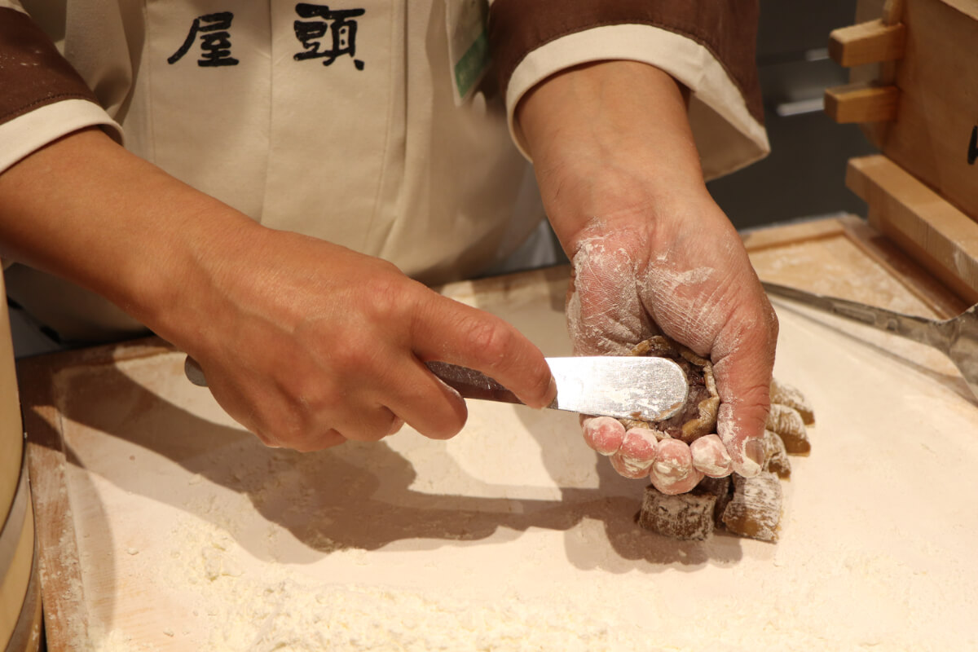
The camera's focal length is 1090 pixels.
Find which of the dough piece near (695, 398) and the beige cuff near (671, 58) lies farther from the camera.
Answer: the beige cuff
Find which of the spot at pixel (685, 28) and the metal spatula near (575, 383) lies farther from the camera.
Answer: the spot at pixel (685, 28)
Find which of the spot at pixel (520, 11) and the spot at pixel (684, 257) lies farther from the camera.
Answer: the spot at pixel (520, 11)
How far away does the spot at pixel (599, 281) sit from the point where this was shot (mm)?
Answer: 455 millimeters
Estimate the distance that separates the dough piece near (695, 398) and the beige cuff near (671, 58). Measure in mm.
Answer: 167 millimeters
